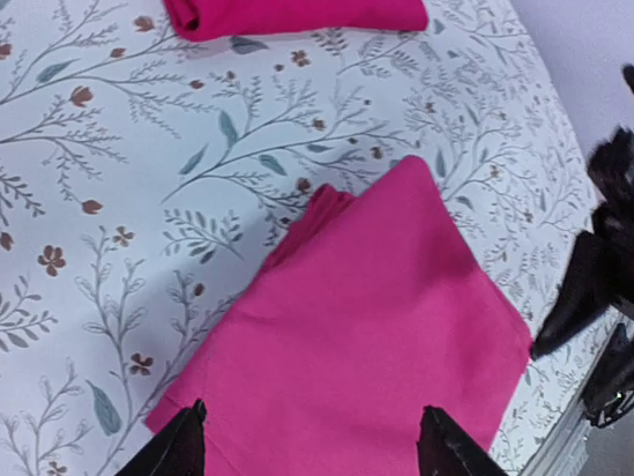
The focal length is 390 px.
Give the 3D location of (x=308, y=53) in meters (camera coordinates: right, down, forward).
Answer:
(-0.006, -0.152, 0.301)

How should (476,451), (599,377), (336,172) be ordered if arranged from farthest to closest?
(599,377) > (336,172) > (476,451)

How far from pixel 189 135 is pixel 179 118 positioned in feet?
0.046

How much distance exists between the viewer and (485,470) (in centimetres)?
6.3

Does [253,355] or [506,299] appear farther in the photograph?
[506,299]

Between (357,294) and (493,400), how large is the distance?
0.177 metres

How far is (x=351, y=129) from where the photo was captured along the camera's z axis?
1.011 feet

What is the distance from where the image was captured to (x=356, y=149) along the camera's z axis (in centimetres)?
30.6

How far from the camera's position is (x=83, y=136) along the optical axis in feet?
0.681

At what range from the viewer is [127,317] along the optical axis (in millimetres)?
206

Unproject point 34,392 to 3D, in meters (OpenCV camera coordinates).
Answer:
(-0.158, 0.088, 0.170)

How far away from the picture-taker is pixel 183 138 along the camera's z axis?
0.786 ft

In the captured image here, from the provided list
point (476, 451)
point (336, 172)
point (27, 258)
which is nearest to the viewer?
point (476, 451)

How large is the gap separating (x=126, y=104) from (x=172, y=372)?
170mm

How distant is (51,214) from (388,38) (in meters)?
0.335

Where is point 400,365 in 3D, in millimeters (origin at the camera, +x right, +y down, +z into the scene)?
(55, 85, 250)

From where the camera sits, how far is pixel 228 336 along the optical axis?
187 mm

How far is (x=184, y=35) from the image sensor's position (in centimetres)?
23.8

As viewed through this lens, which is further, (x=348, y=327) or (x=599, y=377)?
(x=599, y=377)

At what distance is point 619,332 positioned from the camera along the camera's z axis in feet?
1.692

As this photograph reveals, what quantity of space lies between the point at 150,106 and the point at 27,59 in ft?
0.318

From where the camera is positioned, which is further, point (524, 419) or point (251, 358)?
point (524, 419)

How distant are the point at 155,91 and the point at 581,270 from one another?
29.0cm
